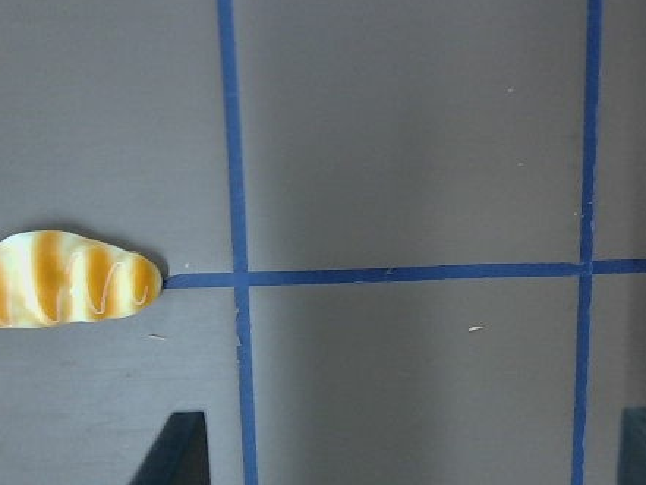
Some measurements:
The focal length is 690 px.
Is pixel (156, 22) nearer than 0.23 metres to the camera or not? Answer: Nope.
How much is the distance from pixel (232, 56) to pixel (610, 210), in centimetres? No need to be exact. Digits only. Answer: 27
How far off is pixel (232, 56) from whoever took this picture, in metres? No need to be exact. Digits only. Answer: 0.44
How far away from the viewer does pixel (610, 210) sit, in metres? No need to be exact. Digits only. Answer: 0.46
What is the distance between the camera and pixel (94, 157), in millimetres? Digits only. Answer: 443
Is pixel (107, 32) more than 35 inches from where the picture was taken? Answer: Nope.
